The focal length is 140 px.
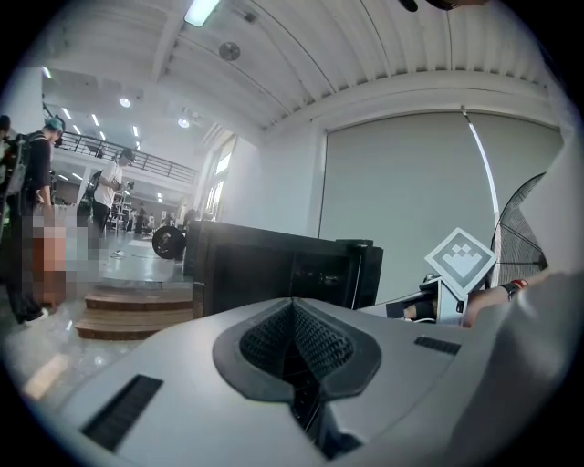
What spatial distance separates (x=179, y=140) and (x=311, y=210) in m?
7.33

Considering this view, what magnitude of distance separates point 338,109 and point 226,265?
222.2cm

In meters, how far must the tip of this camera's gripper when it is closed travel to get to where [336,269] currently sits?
0.29

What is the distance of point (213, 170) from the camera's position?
553.8 centimetres

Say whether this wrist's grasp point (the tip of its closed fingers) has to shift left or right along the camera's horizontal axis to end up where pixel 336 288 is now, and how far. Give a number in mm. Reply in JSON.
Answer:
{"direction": "right", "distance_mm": 115}

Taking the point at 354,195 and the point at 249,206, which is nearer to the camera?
the point at 354,195

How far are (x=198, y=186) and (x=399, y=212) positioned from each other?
7552 mm

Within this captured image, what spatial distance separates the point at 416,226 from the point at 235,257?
149.1 centimetres

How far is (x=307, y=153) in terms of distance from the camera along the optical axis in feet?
5.51

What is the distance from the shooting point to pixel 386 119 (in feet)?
4.16

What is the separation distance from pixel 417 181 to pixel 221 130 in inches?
268.76

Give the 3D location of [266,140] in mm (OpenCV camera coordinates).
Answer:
(-496, -1727, 2306)

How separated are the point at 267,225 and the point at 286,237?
1.70m

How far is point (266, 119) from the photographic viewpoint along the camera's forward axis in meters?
2.04

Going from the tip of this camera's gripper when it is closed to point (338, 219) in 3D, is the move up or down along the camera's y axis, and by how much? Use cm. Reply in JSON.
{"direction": "up", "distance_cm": 19.5}

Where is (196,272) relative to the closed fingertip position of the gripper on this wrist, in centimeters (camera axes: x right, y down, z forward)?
(-18.0, 2.0, 10.2)

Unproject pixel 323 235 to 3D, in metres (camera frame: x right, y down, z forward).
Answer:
(0.365, 0.052, 1.646)

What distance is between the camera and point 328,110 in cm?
153.2

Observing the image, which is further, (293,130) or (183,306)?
(293,130)

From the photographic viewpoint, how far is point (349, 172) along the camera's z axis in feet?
5.04

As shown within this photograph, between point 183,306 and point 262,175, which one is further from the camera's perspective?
point 262,175

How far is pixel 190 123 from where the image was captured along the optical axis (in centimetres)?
431.7

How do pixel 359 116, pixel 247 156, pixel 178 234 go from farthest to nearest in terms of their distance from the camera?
pixel 247 156 > pixel 178 234 > pixel 359 116

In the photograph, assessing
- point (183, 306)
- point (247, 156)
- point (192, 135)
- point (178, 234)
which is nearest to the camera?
point (183, 306)

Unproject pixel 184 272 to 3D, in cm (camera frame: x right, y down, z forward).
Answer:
(-171.2, 64.6, 181.1)

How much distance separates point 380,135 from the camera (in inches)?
51.98

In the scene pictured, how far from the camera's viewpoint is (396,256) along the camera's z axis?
3.693 ft
